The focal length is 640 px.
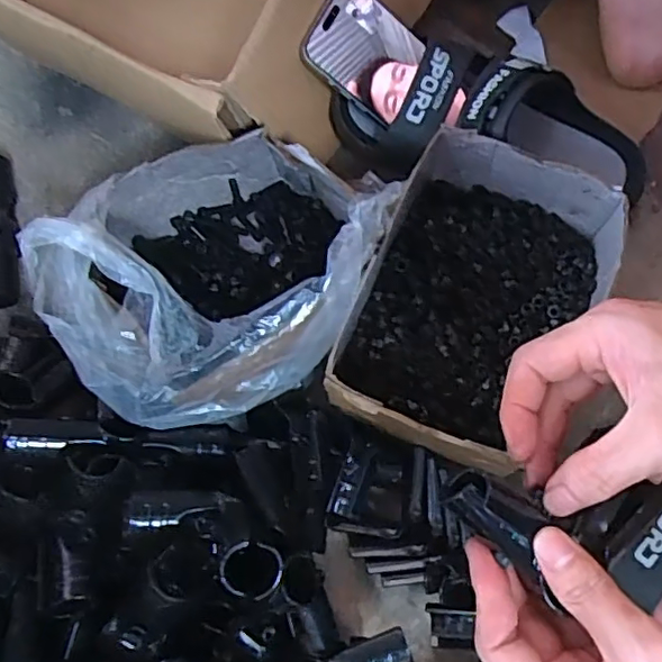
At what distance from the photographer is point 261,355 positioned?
0.38 metres

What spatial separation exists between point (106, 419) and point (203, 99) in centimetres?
21.9

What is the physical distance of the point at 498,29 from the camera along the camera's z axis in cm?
58.2

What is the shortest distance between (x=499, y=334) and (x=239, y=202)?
240mm

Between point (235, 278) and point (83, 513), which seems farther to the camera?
point (235, 278)

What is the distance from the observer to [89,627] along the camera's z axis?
377mm

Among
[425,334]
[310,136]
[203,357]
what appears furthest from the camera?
[310,136]

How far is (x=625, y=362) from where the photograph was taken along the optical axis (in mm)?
268

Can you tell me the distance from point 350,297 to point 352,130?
0.17m

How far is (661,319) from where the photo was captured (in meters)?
0.26

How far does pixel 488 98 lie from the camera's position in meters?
0.45

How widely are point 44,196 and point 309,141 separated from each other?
24.7cm

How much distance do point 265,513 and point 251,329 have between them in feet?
0.37

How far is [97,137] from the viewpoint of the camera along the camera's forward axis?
0.58 metres

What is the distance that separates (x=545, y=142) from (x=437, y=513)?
0.30m

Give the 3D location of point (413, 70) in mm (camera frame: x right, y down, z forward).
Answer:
(62, -195, 484)

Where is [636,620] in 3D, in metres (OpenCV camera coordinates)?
(0.120, 0.114, 0.247)

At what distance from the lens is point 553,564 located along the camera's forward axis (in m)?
0.27

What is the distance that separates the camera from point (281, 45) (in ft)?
1.49

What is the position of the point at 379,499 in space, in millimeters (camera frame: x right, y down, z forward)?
(35, 122, 462)

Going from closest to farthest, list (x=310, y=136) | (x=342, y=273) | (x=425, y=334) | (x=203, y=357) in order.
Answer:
(x=203, y=357), (x=342, y=273), (x=425, y=334), (x=310, y=136)

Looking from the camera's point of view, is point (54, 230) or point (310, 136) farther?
point (310, 136)
